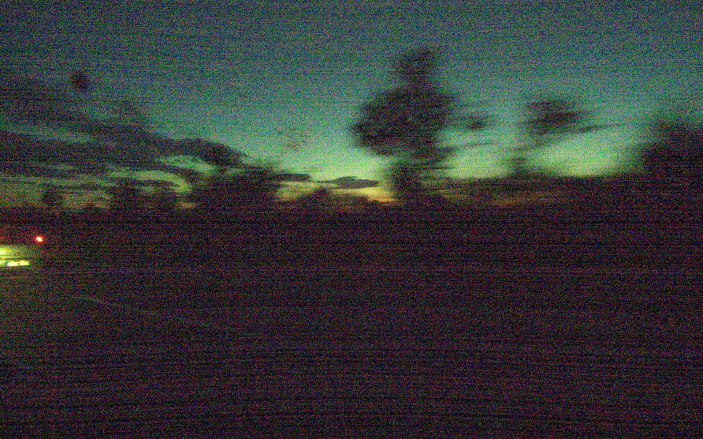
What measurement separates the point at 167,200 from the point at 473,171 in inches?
926

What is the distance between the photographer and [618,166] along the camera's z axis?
45.3ft

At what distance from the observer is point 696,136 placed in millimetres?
12800

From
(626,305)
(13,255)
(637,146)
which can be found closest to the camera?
(626,305)

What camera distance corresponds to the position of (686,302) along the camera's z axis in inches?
290

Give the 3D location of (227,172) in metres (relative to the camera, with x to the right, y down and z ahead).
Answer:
(-8.32, -3.42, 23.98)

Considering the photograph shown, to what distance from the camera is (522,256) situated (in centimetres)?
1082

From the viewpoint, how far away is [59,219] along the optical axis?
38.7 metres

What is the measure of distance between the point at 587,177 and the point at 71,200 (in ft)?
161

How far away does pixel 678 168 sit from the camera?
11.4 metres

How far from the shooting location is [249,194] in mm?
22523

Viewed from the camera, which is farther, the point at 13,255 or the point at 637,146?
the point at 637,146

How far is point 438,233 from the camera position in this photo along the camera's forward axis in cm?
1682

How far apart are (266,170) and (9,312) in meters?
16.7

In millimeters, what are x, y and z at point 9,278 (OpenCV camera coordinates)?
(-10558, 1562, 11092)

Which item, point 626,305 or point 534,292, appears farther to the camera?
point 534,292

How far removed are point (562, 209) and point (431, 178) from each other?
6.09 meters

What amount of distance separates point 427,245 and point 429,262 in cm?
278

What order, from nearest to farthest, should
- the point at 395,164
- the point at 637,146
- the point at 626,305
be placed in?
the point at 626,305, the point at 637,146, the point at 395,164

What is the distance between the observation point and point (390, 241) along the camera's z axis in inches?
696

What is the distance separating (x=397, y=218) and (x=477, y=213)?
3.71 meters

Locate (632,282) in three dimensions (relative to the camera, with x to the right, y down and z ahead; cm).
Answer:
(696, 134, 892)
